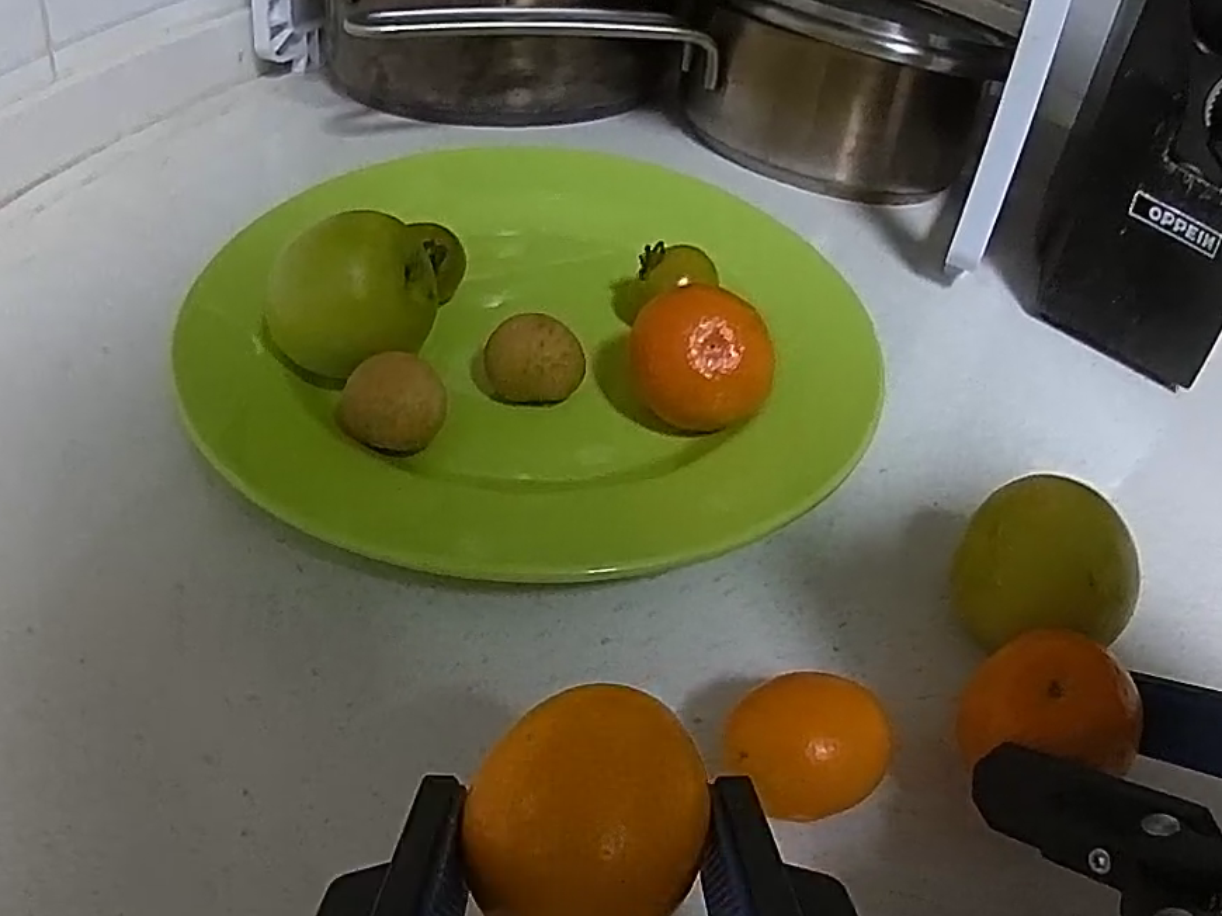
Q: For my depth test, please say which of the round orange fruit at (590,808) and the green plate at (566,492) is the farther object.
[A] the round orange fruit
[B] the green plate
A: B
Q: Range to the black knife block at (1144,245)?
[A] 27.9 centimetres
[B] 54.9 centimetres
[C] 108.4 centimetres
A: A
Q: how wide the big orange at (700,346) is?
[A] 6.2 centimetres
[B] 4.0 centimetres
A: B
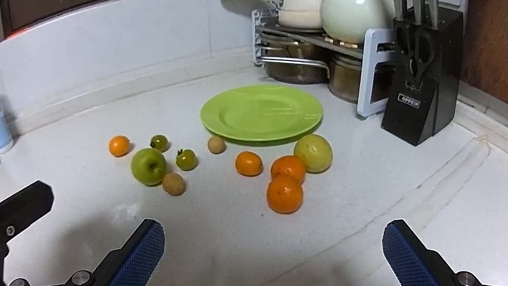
Q: For my depth test, please say which of the knife block at (421,103) and the orange at (285,192) is the farther object.
[A] the knife block
[B] the orange
A: A
Q: Range to the plate at (259,112)?
[A] 50.1 centimetres
[B] 31.0 centimetres
A: A
Q: how wide the orange at (285,192) is?
[A] 2.5 centimetres
[B] 4.0 centimetres
[C] 1.0 centimetres
[D] 1.6 centimetres
A: B
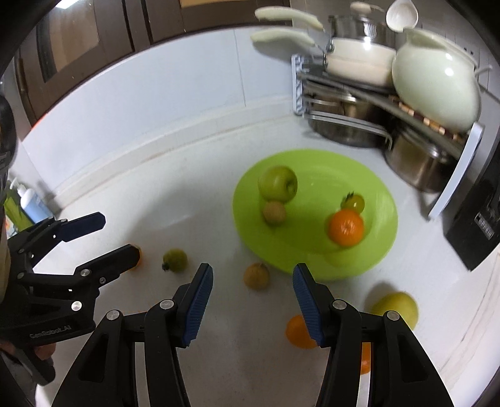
Q: For my depth test, please say which of the green apple at (277,184) and the orange at (346,228) is the farther object.
[A] the green apple
[B] the orange
A: A
Q: Range to the lime green plate at (327,175)?
[A] 28.0 centimetres
[B] 18.7 centimetres
A: A
Q: how wide the small tan fruit at (256,277) is?
[A] 25.4 centimetres
[B] 2.5 centimetres
[C] 5.4 centimetres
[D] 11.7 centimetres
A: B
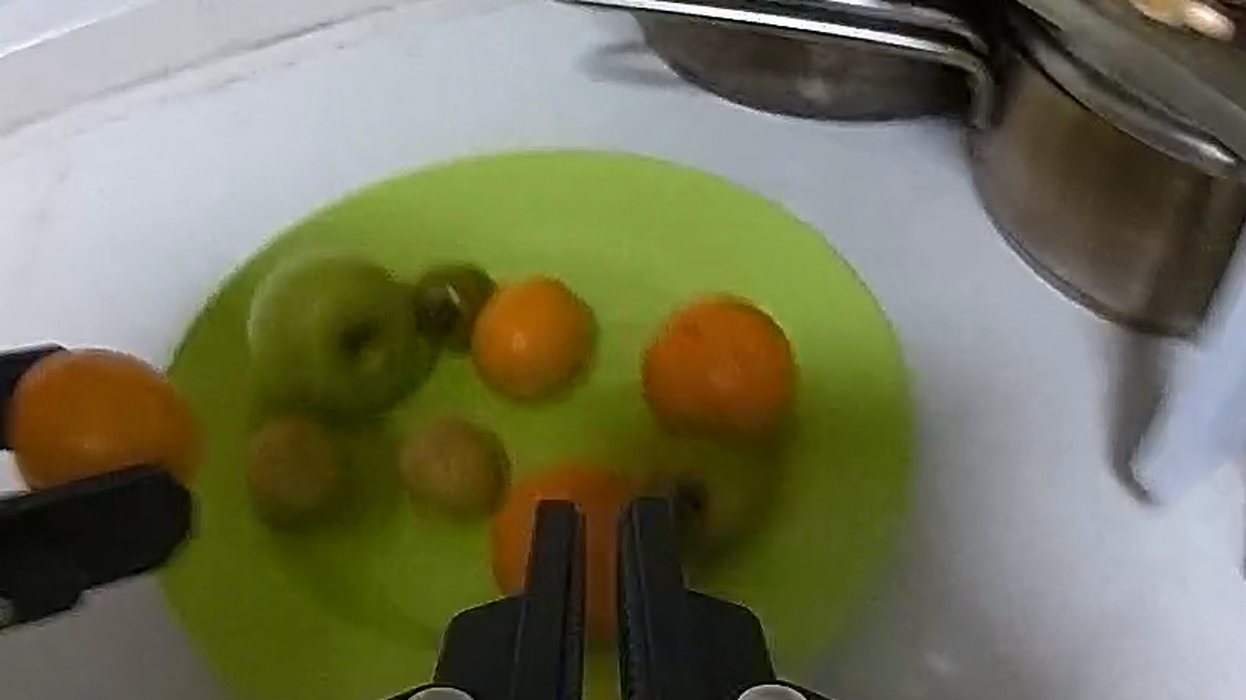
Q: Range to the orange at (720,361)?
[A] 24.1 centimetres
[B] 16.2 centimetres
A: A
